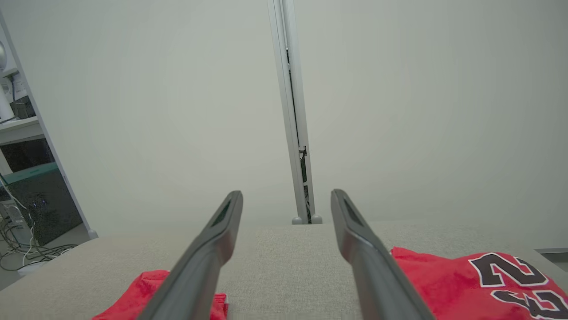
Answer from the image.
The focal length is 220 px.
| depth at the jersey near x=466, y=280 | 0.245 metres |
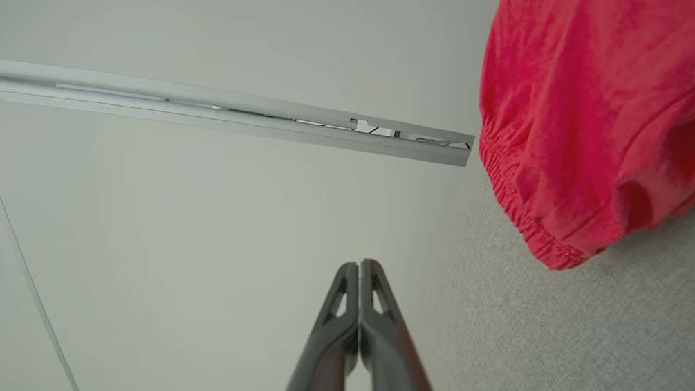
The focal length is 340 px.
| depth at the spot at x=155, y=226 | 0.744 metres |
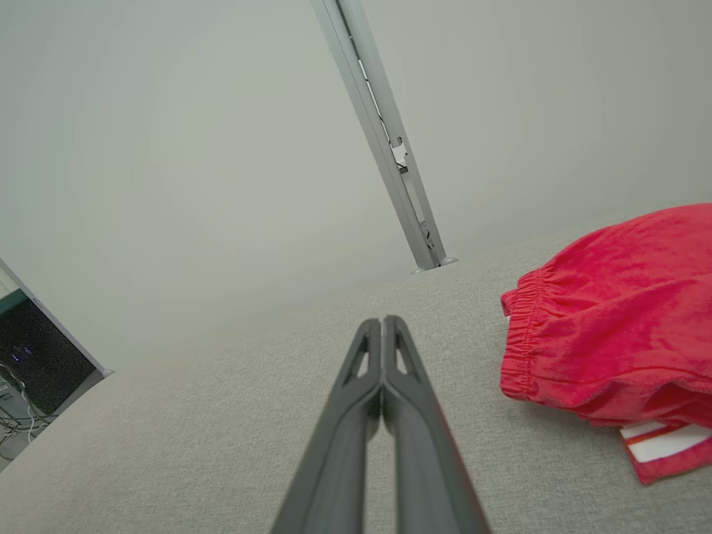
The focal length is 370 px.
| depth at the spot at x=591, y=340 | 0.185 metres |
